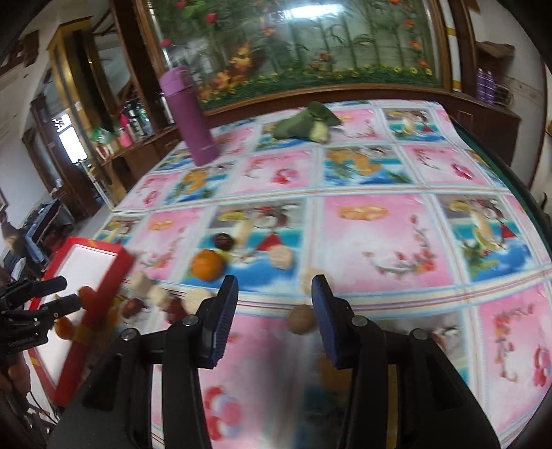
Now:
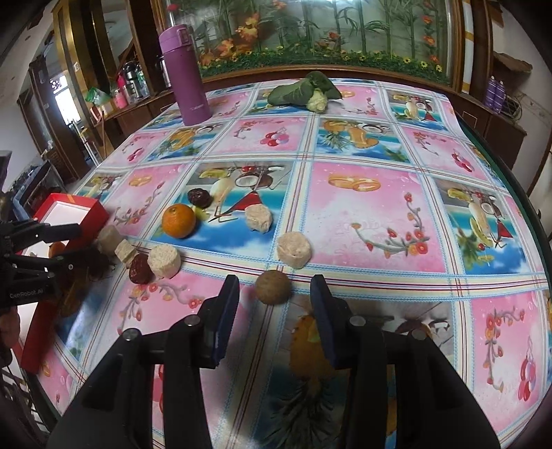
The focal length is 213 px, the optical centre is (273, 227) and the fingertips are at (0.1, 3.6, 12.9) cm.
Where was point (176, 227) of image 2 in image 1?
[205, 270]
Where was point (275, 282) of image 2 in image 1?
[303, 314]
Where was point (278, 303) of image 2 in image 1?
[307, 331]
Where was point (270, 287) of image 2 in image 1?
[299, 319]
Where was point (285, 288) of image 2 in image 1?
[312, 319]
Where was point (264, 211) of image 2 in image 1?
[285, 250]
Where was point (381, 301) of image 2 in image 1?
[397, 319]
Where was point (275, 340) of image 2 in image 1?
[307, 363]
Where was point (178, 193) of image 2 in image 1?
[201, 237]
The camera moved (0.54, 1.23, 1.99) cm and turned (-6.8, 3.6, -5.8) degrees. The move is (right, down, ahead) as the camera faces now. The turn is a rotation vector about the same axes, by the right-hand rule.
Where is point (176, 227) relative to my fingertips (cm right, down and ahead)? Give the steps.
Match in image 1: (205, 270)
Lens distortion: too large to triangulate
Estimated depth ≈ 16.7 cm
Right of the camera ≈ -8.2 cm
Down from the camera ≈ 0.0 cm
From the fingertips = (right, down, depth) − fingertips = (-8.2, 0.0, 16.7) − (0.1, 3.6, 12.9) = (-8.3, -3.6, 3.8) cm
Is that point where the fingertips would close? no
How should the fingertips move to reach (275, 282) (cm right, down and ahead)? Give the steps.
Match in image 1: (303, 314)
Lens distortion: small
With the camera's turn undone = (303, 314) rotated by (6.8, -3.6, 5.8) degrees = (281, 287)
Shift in x = 281 − 275 = 6 px, too small to triangulate
Estimated depth ≈ 12.8 cm
Right of the camera = (x − centre x) × depth ÷ focal length = (275 − 273) × 12.8 ÷ 213 = 0.1 cm
Down from the camera = (y − centre y) × depth ÷ focal length = (282 − 227) × 12.8 ÷ 213 = 3.3 cm
From the fingertips = (right, down, depth) − fingertips = (0.1, 3.3, 12.8) − (0.1, 3.6, 12.9) = (0.0, -0.3, -0.1) cm
Is that point where the fingertips would close? yes
